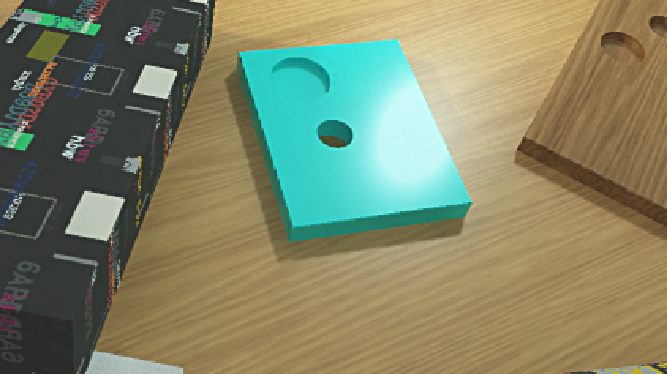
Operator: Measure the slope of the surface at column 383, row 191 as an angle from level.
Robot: About 0 deg.
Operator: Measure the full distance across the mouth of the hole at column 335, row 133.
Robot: About 1.6 centimetres.
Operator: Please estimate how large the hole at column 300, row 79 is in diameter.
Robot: About 2.8 centimetres.
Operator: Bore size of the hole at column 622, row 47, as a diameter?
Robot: About 2.4 centimetres.
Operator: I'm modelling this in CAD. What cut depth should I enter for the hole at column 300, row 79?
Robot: About 0.4 centimetres.
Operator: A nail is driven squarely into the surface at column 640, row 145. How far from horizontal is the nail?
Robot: About 90 deg.
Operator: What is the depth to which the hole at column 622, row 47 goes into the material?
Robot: About 0.5 centimetres.
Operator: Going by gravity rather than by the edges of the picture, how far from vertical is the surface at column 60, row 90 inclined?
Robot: About 76 deg.
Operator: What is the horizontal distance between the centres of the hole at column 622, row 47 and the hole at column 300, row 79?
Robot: About 17.3 centimetres.
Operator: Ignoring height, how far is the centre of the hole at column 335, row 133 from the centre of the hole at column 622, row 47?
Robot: About 17.0 centimetres.
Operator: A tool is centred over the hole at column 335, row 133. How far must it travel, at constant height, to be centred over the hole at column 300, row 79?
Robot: About 3.4 centimetres.
